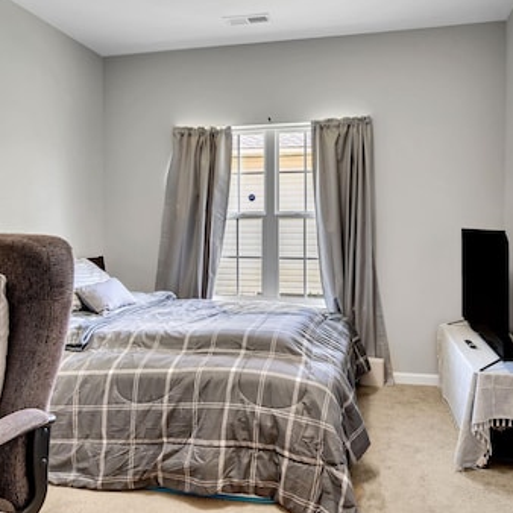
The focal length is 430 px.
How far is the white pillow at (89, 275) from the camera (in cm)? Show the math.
Edges: (73, 276), (110, 276)
Actual size: about 27.2 cm
Size in pixels = 110 - 73 = 37 px
Distance from the camera = focal length * actual size / size in pixels = 430 * 27.2 / 37 = 316.1 cm
